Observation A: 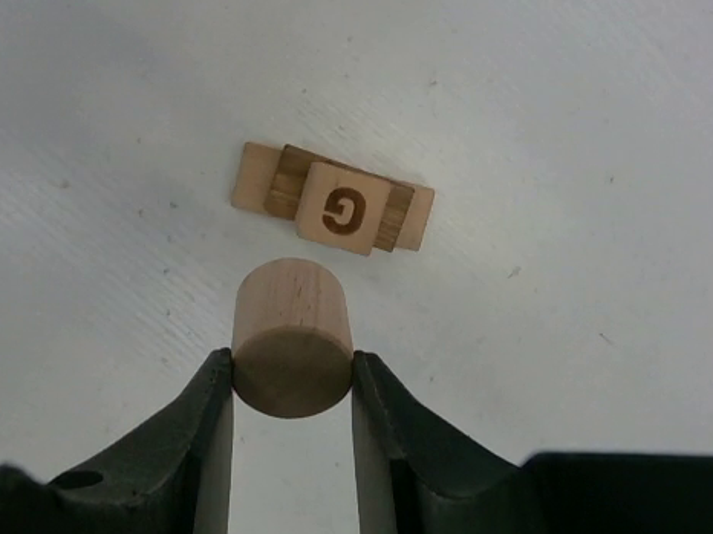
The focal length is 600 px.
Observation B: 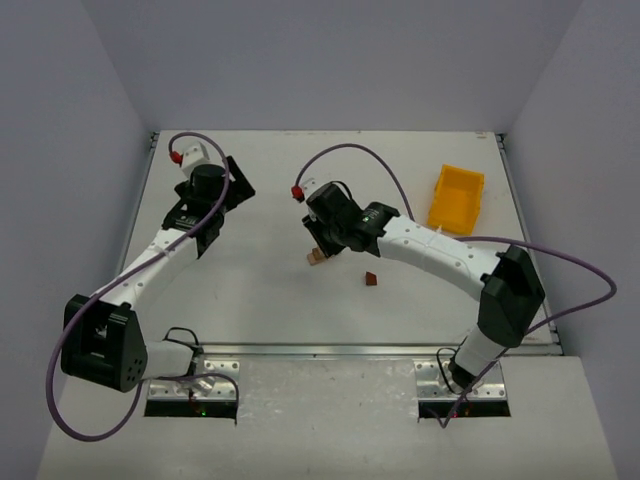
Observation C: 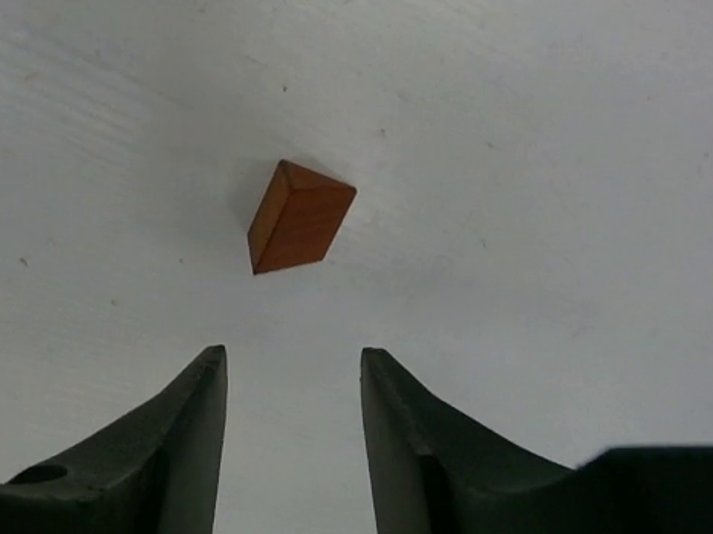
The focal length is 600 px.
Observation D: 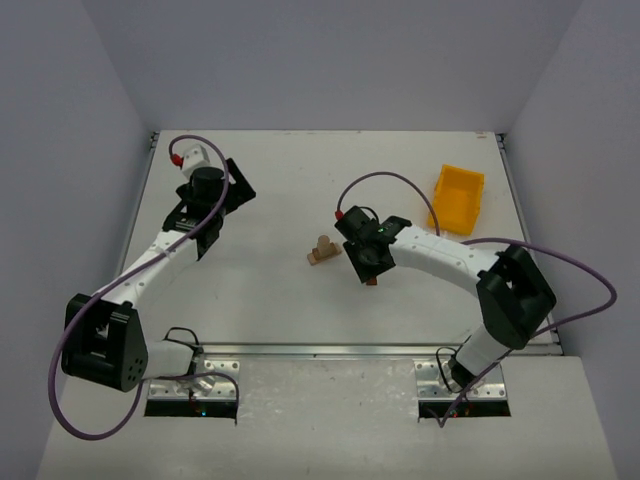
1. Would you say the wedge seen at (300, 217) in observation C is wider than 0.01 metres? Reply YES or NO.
YES
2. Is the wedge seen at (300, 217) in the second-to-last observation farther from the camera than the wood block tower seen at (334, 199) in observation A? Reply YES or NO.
NO
